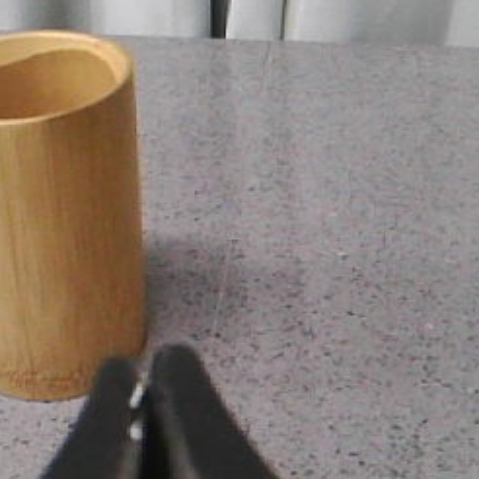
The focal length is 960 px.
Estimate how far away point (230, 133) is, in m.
0.581
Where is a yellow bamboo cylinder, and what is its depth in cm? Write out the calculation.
Location: (34, 293)
Edges: (23, 34), (44, 397)
Apparent size = √((44 − 23)² + (397 − 34)²) = 364 px
Real size ≈ 14.6 cm
Distance from the camera = focal length × real size / apparent size = 960 × 14.6 / 364 = 38.5 cm
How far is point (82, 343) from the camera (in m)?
0.375
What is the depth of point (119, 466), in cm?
8.5
